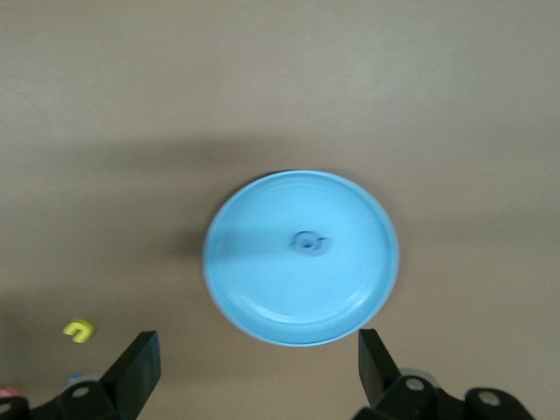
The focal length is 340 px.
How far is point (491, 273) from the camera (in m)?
0.38
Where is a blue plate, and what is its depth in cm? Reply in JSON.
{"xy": [302, 247], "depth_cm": 35.9}
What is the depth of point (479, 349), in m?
0.41
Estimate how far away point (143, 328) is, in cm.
40.0
